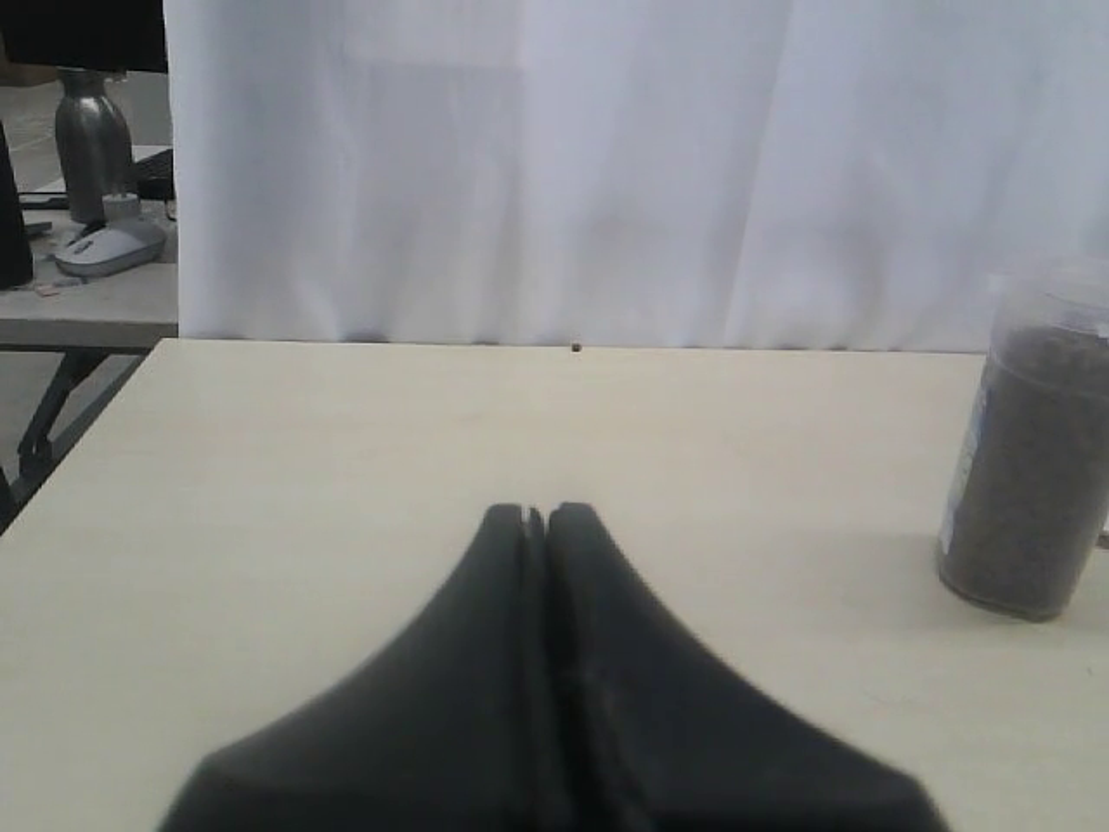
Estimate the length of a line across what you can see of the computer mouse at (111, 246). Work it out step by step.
Actual size ≈ 11.4 cm
Edges: (57, 265), (163, 230)
Size in pixels = √((163 − 57)² + (265 − 230)²) = 112 px
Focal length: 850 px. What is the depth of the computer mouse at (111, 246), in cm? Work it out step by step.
Distance from the camera = focal length × actual size ÷ size in pixels = 850 × 11.4 ÷ 112 = 86.5 cm
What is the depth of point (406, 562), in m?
0.44
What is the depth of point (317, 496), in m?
0.49
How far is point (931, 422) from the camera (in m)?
0.61
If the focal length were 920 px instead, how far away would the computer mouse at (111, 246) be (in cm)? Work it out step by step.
Distance from the camera = focal length × actual size ÷ size in pixels = 920 × 11.4 ÷ 112 = 93.6 cm
